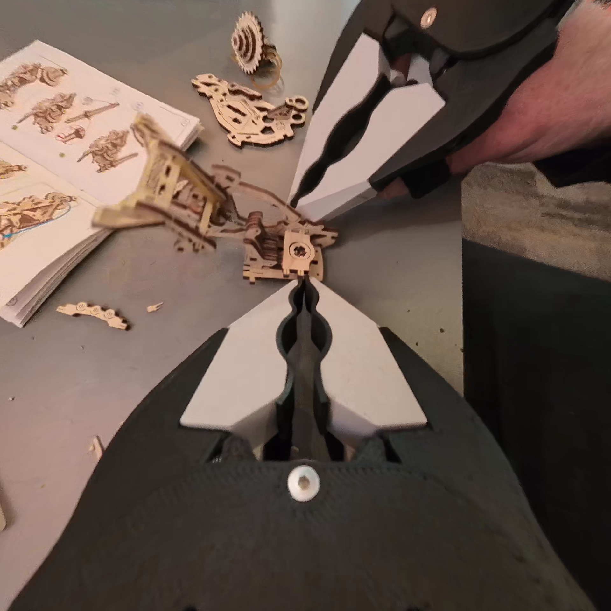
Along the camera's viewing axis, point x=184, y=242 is 6.5 inches out.
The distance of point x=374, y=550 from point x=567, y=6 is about 6.7 inches.
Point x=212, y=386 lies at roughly 2.9 inches from the camera.
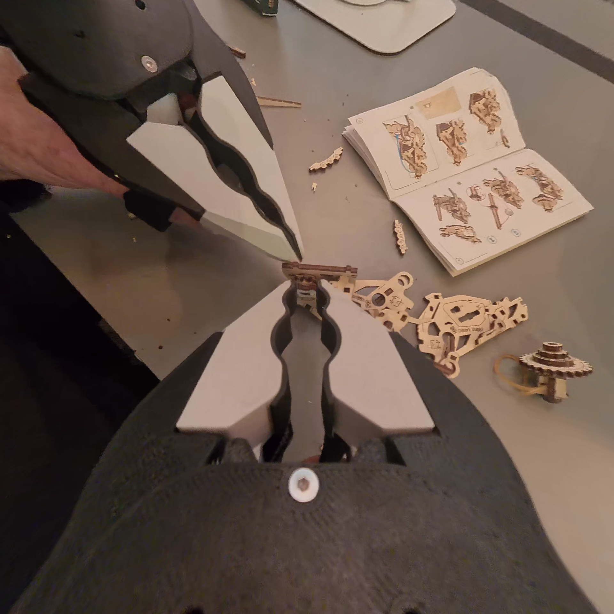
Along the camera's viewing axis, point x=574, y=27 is 13.7 inches out.
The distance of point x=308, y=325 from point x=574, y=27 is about 21.8 inches.
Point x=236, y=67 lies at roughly 5.3 inches from the camera.
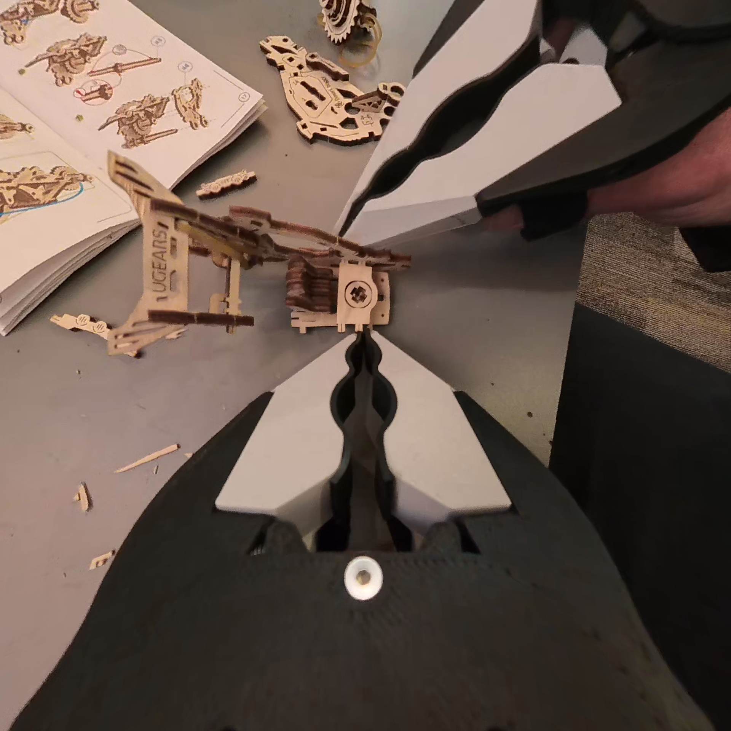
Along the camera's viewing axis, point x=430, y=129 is 4.5 inches out.
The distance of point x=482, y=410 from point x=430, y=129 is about 4.1 inches.
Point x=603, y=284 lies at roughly 38.9 inches from the camera.
